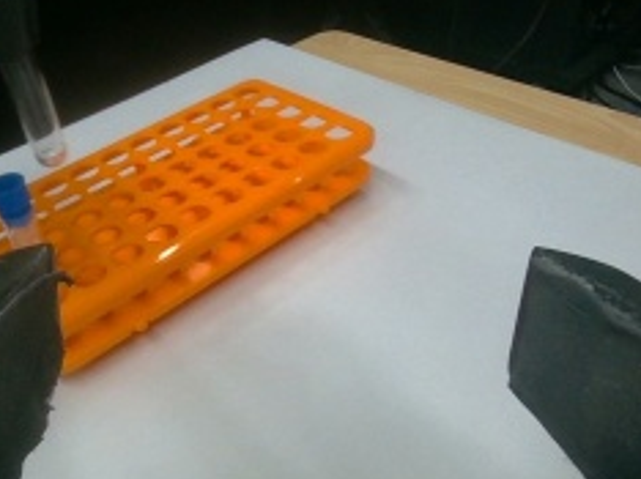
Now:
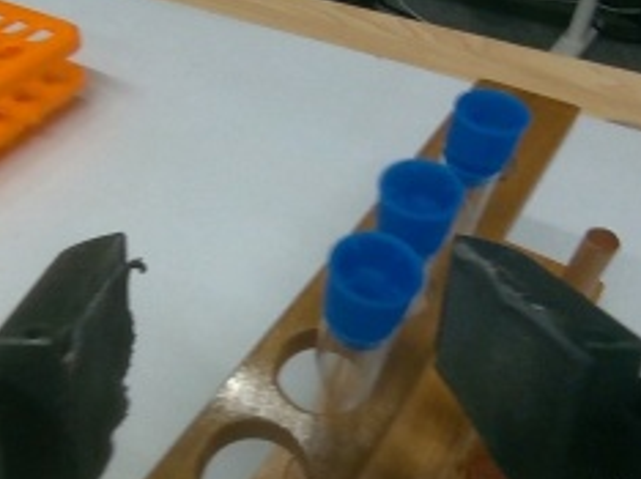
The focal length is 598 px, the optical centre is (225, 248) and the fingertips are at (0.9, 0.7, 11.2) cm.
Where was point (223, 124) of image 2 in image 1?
[507, 234]
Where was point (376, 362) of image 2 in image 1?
out of view
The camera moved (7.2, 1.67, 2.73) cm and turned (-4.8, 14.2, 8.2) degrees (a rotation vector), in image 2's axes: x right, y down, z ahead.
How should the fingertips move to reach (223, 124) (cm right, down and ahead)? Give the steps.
Same point in image 1: (507, 234)
Lens distortion: small
Without the rotation = (507, 234) rotated by (4.8, -14.2, -8.2) degrees = (336, 159)
Disparity in x = 336 - 223 = 113 px
Pixels from centre = 336 - 225 = 111 px
Depth = (focal length * move right - pixels from centre * move ahead) / disparity = (598 * 7.2 - 111 * 2.73) / 113 = (4305.6 - 303.03) / 113 = 4002.57 / 113 = 35.4 cm
Right of the camera = (x - centre x) * depth / focal length = (223 - 225) * 35.4 / 598 = -0.1 cm
Down from the camera = (y - centre y) * depth / focal length = (124 - 248) * 35.4 / 598 = -7.3 cm
Offset = (right, down, depth) - fingertips = (-0.1, -7.3, 35.4) - (0.9, 0.7, 11.2) = (-1.0, -8.0, 24.2) cm
Would the fingertips close on that exact spot? no
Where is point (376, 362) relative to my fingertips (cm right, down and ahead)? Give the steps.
Same point in image 1: out of view, so can't triangulate
Estimated depth: about 11.0 cm
Right of the camera = (x - centre x) * depth / focal length = (376 - 225) * 11.0 / 598 = 2.8 cm
Down from the camera = (y - centre y) * depth / focal length = (362 - 248) * 11.0 / 598 = 2.1 cm
Offset = (right, down, depth) - fingertips = (2.8, 2.1, 11.0) - (0.9, 0.7, 11.2) = (1.9, 1.4, -0.2) cm
Would the fingertips close on that exact spot? maybe
